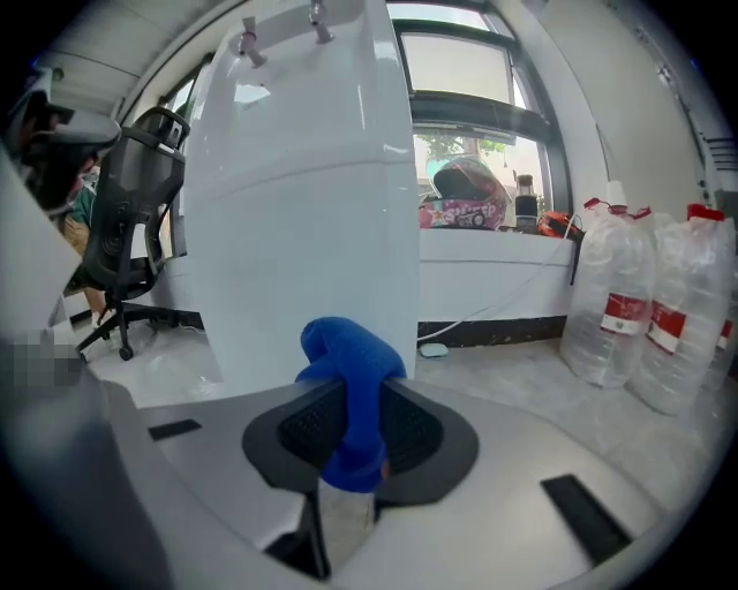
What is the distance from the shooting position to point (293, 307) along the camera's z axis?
16.7 cm

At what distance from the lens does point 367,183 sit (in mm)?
134

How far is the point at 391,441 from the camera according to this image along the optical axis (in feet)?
0.285

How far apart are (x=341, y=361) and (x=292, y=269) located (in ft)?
0.341

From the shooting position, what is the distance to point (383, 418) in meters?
0.096

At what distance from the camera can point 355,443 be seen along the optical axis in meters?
0.098

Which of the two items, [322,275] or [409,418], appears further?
[322,275]

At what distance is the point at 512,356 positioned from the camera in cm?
46.0

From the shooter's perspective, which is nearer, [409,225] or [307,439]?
[307,439]

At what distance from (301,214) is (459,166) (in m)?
0.564

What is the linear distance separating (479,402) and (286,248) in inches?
7.16

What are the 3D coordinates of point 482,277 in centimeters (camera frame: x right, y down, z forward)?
(34.9, -4.9, 48.2)

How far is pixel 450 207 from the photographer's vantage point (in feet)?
1.548

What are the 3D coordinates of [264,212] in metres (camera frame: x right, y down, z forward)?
(-0.102, -0.078, 0.146)

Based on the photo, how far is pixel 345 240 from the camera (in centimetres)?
14.8

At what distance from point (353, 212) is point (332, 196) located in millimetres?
24

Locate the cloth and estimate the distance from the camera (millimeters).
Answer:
(349,379), 95 millimeters

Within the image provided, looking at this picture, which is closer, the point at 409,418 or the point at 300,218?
the point at 409,418
